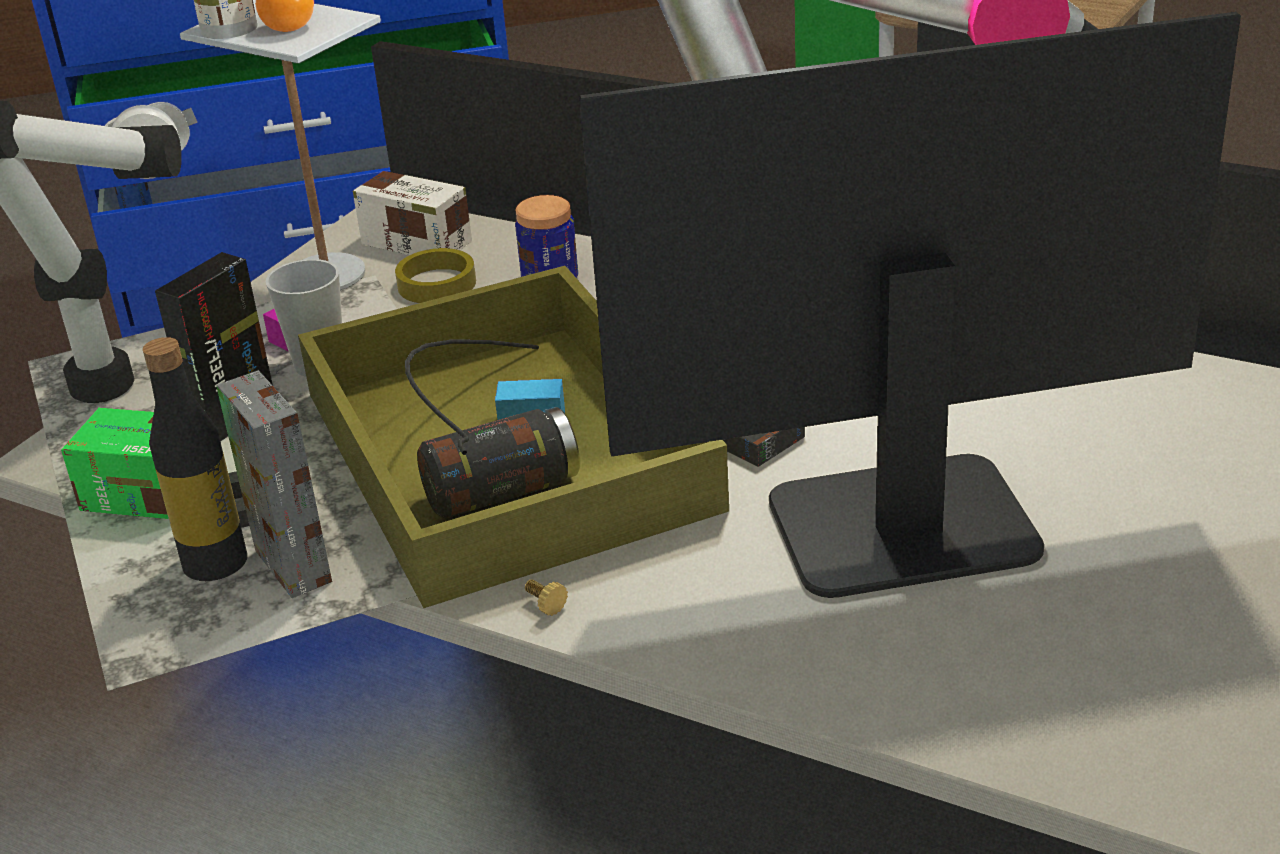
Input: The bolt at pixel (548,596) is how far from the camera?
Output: 1.44 metres
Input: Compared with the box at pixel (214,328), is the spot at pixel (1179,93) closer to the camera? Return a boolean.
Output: true
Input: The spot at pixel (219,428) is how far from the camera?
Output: 1.71 metres
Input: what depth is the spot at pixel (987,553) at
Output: 1.48 metres
